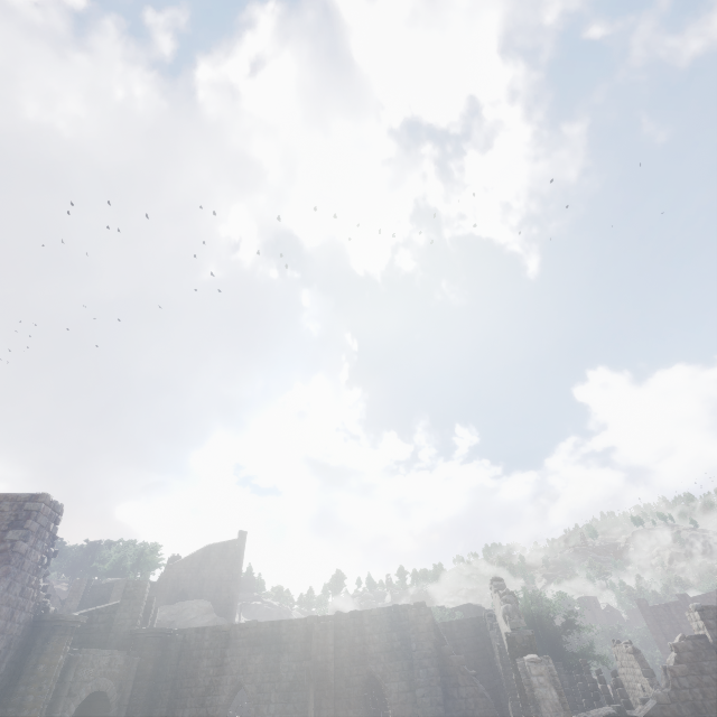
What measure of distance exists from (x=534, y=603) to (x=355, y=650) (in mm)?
34986

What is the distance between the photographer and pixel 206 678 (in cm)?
2052

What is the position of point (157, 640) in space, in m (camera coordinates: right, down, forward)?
(-12.07, 16.91, 21.52)

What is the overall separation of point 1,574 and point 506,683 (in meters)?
22.5

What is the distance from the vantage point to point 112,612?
22.2m

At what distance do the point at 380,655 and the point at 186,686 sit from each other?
11397mm

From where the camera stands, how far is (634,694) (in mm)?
26688

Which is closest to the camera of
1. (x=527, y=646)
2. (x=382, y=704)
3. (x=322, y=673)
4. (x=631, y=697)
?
(x=527, y=646)

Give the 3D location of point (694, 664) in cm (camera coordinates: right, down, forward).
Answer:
(1559, 1424, 1666)

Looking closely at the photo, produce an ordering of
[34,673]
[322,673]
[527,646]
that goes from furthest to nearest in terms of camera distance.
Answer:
[322,673] > [34,673] > [527,646]

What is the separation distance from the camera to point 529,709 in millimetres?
12211

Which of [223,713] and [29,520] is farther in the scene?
[223,713]

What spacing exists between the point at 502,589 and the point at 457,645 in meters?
15.3

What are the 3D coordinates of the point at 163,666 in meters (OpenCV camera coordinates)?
(-11.56, 18.19, 21.20)

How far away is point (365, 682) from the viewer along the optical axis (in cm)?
1891

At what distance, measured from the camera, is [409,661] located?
19000mm

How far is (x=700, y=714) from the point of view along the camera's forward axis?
51.5 ft

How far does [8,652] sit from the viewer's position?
1467cm

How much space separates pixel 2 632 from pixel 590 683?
38.2 m

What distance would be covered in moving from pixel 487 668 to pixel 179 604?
39286 mm

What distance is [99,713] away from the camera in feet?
60.0

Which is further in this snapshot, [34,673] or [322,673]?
[322,673]
